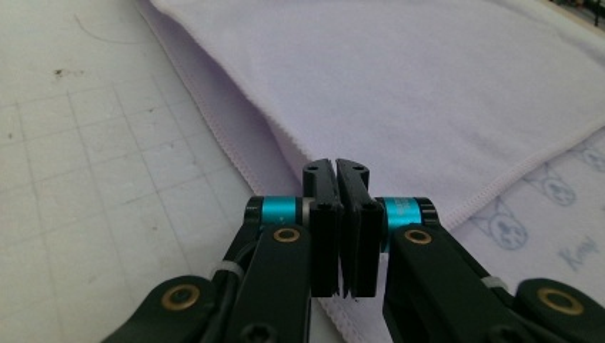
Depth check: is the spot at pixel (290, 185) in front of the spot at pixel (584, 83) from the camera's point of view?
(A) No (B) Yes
(B) Yes
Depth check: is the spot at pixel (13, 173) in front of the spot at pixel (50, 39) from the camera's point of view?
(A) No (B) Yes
(B) Yes
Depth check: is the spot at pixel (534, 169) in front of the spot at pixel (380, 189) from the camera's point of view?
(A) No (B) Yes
(A) No
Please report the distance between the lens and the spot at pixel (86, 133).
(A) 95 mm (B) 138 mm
(B) 138 mm
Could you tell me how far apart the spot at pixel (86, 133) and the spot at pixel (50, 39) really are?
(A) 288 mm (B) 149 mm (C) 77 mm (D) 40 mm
(C) 77 mm
